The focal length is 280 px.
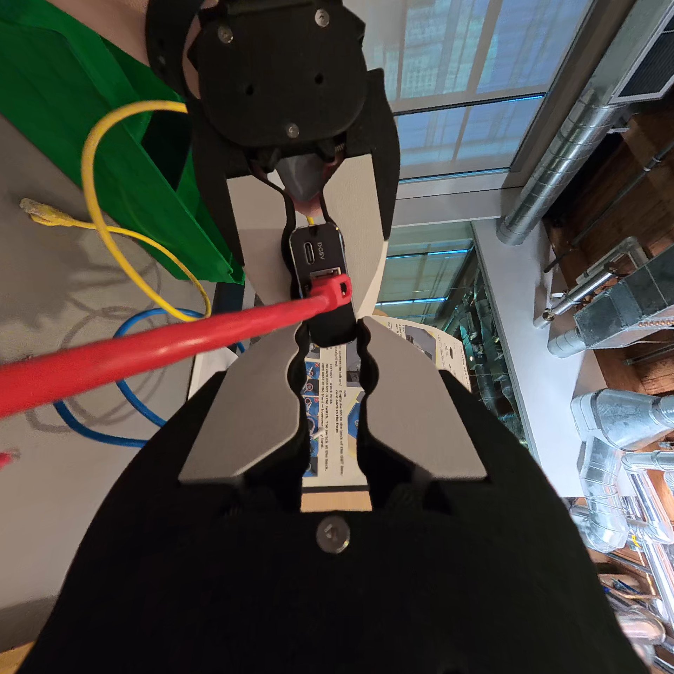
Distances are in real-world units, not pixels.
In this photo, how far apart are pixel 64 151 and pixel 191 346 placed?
12.84 inches

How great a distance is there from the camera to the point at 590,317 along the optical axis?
7.154 ft

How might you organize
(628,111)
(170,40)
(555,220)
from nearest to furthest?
(170,40)
(628,111)
(555,220)

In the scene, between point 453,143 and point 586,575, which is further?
point 453,143

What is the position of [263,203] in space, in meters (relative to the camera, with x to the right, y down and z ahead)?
(-0.036, -0.064, 0.137)

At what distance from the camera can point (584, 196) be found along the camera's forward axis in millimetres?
2979

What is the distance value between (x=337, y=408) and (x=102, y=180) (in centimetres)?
39.0

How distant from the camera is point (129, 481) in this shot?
0.063 metres

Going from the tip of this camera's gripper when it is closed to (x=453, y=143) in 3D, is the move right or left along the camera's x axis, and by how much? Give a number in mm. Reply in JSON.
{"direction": "right", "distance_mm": 1215}

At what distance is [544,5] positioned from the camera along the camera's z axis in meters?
2.045

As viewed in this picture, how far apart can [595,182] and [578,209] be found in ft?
0.969

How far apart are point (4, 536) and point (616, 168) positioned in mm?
4062

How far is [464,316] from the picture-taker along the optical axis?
14.969 feet

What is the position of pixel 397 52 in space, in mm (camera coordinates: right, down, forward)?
(487, -2290, 2273)

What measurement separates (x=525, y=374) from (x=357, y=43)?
313.4cm

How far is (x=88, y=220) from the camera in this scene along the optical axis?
29.6cm

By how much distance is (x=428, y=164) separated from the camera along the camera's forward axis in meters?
3.156

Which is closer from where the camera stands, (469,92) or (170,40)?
(170,40)

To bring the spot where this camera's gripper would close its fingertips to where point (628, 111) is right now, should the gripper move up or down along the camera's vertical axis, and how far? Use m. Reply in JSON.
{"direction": "up", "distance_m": 1.718}

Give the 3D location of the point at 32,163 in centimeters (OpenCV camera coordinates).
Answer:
(-26.7, -15.3, 24.8)

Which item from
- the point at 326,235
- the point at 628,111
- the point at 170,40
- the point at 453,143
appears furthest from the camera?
the point at 453,143

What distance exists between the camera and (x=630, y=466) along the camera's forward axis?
1988 millimetres

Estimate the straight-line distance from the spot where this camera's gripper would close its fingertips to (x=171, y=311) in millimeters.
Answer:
228

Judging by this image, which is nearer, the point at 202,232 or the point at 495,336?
the point at 202,232

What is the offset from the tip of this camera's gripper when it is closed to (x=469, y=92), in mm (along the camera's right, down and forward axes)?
(1192, -2187, 2395)

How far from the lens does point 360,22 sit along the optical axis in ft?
0.391

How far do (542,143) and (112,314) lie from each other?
3971 millimetres
